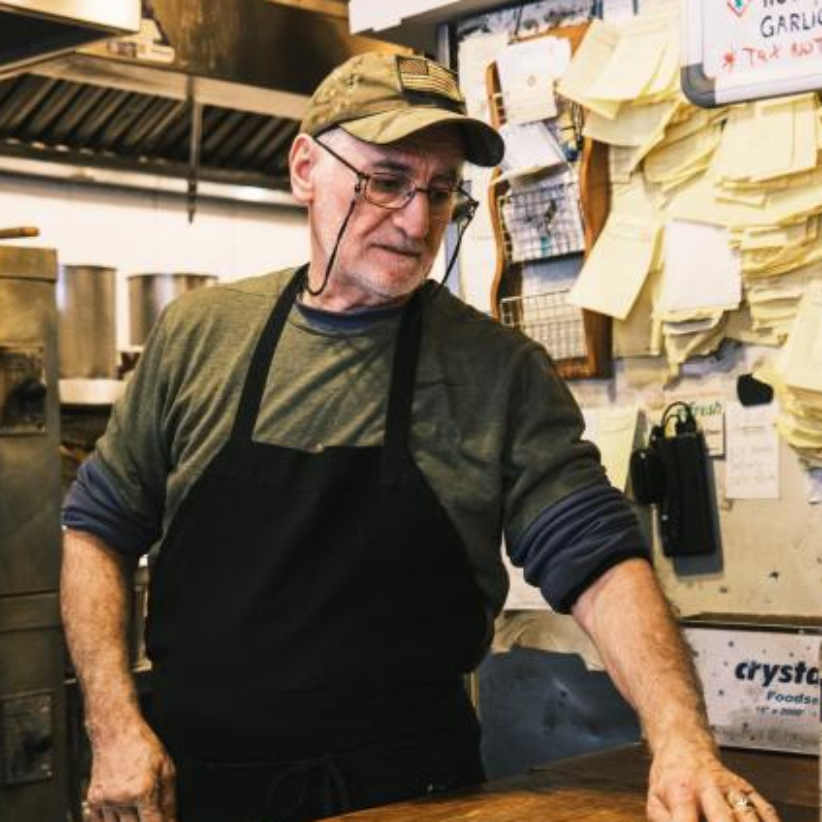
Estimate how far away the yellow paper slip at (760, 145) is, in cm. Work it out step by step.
Endpoints: (716, 150), (819, 150)
True span ≈ 18.4 cm
Span in the image = 819 − 716 = 103 px
Focal length ≈ 1500 px
Depth = focal length × true span ÷ span in the image = 1500 × 18.4 ÷ 103 = 268.0 cm
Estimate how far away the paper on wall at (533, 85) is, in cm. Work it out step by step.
Endpoints: (533, 38), (533, 122)
True span ≈ 17.0 cm
Span in the image = 122 − 38 = 84 px
Depth = focal length × true span ÷ span in the image = 1500 × 17.0 ÷ 84 = 303.6 cm
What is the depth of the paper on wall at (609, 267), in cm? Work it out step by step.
Endpoints: (640, 217), (597, 313)
True span ≈ 20.5 cm
Span in the image = √((640 − 597)² + (313 − 217)²) = 105 px
Depth = focal length × true span ÷ span in the image = 1500 × 20.5 ÷ 105 = 292.9 cm
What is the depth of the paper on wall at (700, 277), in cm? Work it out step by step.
Endpoints: (700, 222), (700, 320)
True span ≈ 18.5 cm
Span in the image = 320 − 222 = 98 px
Depth = focal length × true span ÷ span in the image = 1500 × 18.5 ÷ 98 = 283.2 cm
